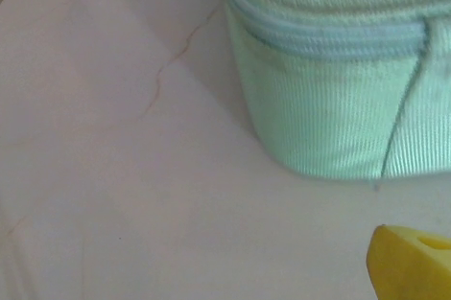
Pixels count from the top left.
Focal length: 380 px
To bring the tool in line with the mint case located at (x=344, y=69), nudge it right.
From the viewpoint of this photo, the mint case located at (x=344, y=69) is 0.116 meters away.
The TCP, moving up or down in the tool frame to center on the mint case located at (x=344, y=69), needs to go 0.032 meters up.
